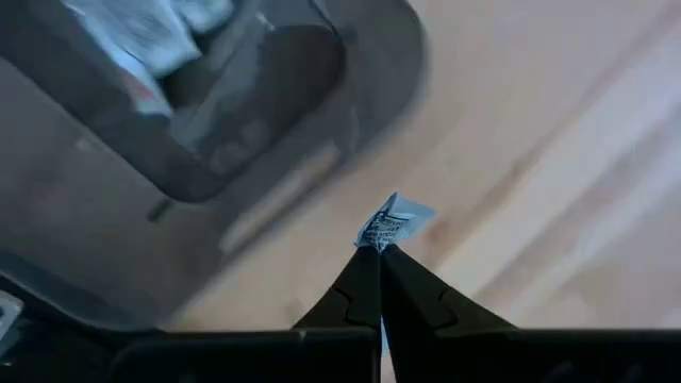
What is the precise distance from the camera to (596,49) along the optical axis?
0.173 metres

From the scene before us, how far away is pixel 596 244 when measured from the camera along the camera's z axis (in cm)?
22.0

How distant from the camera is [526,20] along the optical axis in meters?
0.165

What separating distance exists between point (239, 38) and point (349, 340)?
0.509ft

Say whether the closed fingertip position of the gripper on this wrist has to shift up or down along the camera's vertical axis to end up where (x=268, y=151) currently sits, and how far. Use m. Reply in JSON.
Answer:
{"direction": "up", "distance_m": 0.041}

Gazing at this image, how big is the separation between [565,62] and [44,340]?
0.284 m

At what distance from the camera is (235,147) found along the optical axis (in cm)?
17.3

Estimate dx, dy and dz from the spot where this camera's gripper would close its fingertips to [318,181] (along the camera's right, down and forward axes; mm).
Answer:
(-23, -26, 75)

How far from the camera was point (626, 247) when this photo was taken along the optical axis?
223 mm

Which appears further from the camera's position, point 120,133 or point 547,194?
point 547,194

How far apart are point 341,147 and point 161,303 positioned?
14.1 cm

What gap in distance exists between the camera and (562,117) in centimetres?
18.5

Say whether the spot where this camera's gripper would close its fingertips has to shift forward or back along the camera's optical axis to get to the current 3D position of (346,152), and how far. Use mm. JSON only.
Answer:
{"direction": "forward", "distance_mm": 70}

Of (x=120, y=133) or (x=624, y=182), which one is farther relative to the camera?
(x=624, y=182)

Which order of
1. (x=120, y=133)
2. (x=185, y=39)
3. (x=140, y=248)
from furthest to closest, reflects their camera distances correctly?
1. (x=140, y=248)
2. (x=120, y=133)
3. (x=185, y=39)

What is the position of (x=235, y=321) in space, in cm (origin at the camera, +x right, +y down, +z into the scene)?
(-6.7, 7.9, 21.3)

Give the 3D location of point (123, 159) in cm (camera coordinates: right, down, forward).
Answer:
(-10.9, -1.8, 16.9)

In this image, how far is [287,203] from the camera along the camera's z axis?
18.7 cm

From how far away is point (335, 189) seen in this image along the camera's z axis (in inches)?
7.38

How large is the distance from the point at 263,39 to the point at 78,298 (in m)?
0.175

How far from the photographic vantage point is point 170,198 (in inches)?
7.06

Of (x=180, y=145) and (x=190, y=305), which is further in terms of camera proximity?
(x=190, y=305)

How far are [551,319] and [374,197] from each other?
6.41 inches

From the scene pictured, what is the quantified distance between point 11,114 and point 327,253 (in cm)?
16.6

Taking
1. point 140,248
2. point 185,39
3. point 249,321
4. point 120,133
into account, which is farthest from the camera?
point 249,321

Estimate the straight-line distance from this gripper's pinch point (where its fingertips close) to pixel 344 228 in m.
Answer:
0.087

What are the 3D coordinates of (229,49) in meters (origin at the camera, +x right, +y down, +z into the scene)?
(-0.052, -0.066, 0.156)
